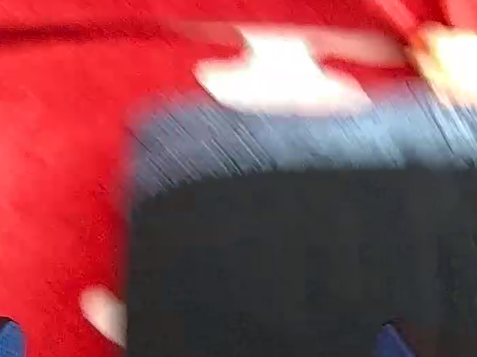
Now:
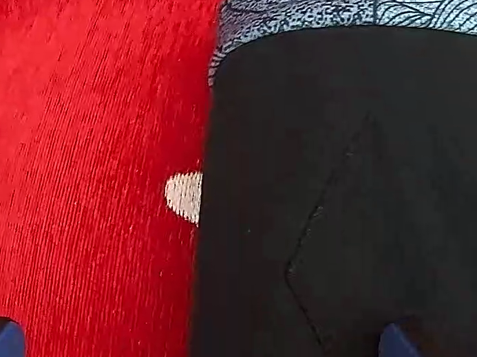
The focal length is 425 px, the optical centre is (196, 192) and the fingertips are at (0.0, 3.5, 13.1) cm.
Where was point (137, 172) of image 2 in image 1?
[68, 291]
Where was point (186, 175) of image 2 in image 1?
[107, 293]
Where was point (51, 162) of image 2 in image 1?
out of view
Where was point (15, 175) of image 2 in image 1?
out of view
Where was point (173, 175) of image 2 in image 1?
[96, 294]
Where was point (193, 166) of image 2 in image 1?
[114, 285]
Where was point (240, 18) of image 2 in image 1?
[153, 145]
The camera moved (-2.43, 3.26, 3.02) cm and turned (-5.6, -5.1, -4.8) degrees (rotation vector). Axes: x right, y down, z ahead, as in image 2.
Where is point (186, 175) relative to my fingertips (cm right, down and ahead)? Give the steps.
Same point in image 1: (107, 293)
Lens distortion: small
Without the rotation = (107, 293) rotated by (5.6, 5.1, 4.8) degrees = (141, 243)
Parallax in y = 243 − 175 = 68 px
Pixels from centre = 243 − 192 = 51 px
Depth = (focal length × move down − pixels from centre × move ahead) ÷ parallax = (425 × 3.26 − 51 × 3.02) ÷ 68 = (1385.5 − 154.02) ÷ 68 = 1231.48 ÷ 68 = 18.1 cm
Right of the camera = (x − centre x) × depth ÷ focal length = (186 − 196) × 18.1 ÷ 425 = -0.4 cm
Down from the camera = (y − centre y) × depth ÷ focal length = (175 − 192) × 18.1 ÷ 425 = -0.7 cm
Offset = (right, down, depth) − fingertips = (-0.4, -0.7, 18.1) − (0.0, 3.5, 13.1) = (-0.4, -4.2, 5.0) cm
If I closed now, would that point be between the fingertips? no
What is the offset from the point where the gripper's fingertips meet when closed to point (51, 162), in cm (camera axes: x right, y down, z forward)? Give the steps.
Same point in image 1: out of view, so can't triangulate
Depth ≈ 18.9 cm
Right of the camera ≈ -6.7 cm
Down from the camera ≈ -1.4 cm
Offset = (right, down, depth) − fingertips = (-6.7, -1.4, 18.9) − (0.0, 3.5, 13.1) = (-6.7, -4.9, 5.8) cm
If I closed now, would that point be between the fingertips? no
